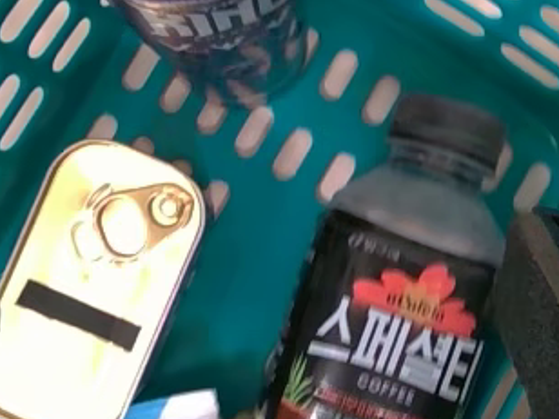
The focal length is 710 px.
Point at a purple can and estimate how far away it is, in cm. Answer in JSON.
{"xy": [215, 20], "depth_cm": 15.5}
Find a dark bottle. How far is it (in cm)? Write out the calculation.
Location: (369, 381)
Opposite edges: (289, 314), (475, 381)
Size in the image = √((475 - 289)² + (381 - 314)²) = 198 px
True size ≈ 6.2 cm
Distance from the camera = focal length · true size / size in the image = 710 · 6.2 / 198 = 22.2 cm
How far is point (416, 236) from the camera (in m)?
0.220
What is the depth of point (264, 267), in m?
0.284
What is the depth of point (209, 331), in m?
0.283
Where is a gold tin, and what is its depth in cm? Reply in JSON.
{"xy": [88, 291], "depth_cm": 23.8}
